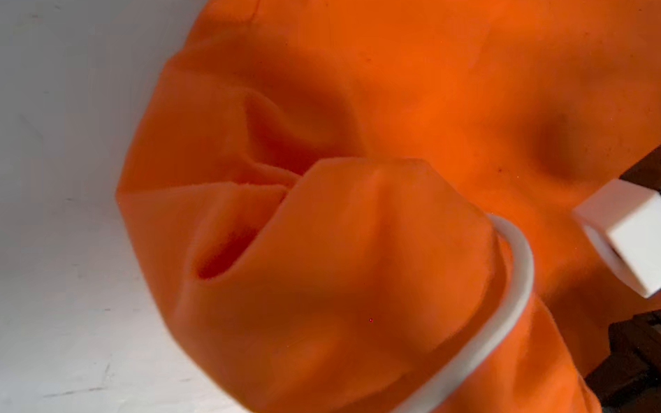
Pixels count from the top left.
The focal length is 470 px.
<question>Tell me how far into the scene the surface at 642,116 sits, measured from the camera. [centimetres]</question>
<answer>24.0 cm</answer>
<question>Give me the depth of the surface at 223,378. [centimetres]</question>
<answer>9.9 cm</answer>
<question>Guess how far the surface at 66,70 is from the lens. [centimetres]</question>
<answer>14.8 cm</answer>
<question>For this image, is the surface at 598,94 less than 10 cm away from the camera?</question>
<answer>No</answer>
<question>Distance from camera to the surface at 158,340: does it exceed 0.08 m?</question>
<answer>Yes</answer>
